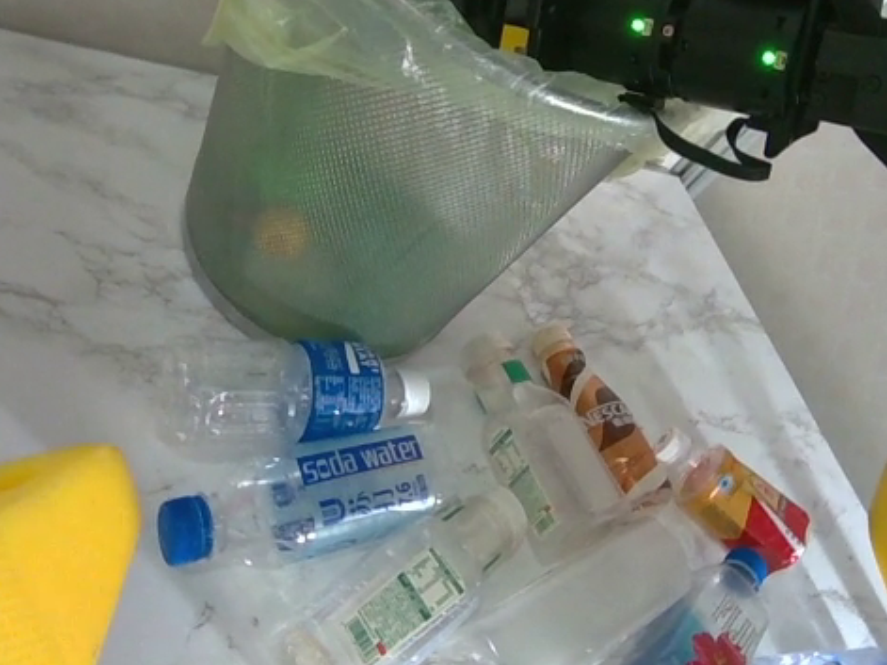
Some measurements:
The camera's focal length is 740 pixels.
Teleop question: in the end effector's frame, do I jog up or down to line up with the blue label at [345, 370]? down
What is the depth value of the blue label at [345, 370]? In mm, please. 434 mm
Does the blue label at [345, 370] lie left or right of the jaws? left
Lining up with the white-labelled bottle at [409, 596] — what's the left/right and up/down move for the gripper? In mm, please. left by 49 mm / down by 263 mm
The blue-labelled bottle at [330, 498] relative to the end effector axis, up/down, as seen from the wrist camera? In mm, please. down by 229 mm
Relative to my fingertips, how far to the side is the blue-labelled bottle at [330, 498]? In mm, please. left by 93 mm
